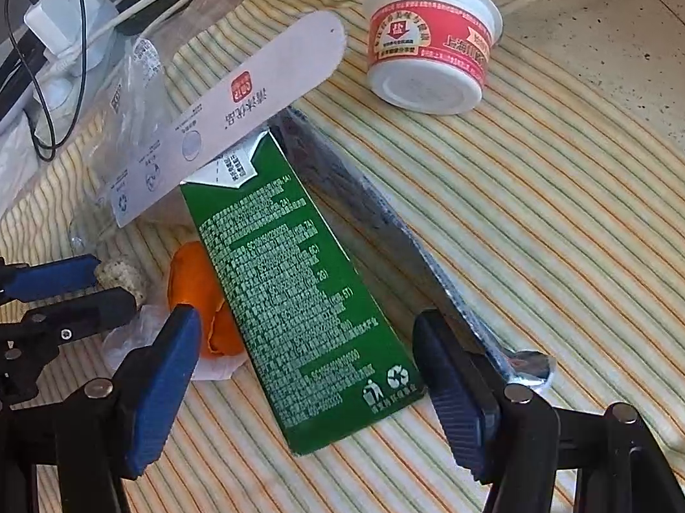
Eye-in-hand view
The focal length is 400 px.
Query: Quick check: how far is the red-and-white yogurt cup seen at (428, 41) from the green milk carton seen at (298, 294)? [mm] Digits only.
Result: 115
Query: the green milk carton seen at (298, 294) how wide
[mm] Digits only.
Result: 38
Query: What's the depth to the silver tube seen at (430, 272)? [mm] Digits only.
Result: 142
Query: Report the depth value at the red-and-white yogurt cup seen at (428, 41). [mm] Digits only.
Result: 151
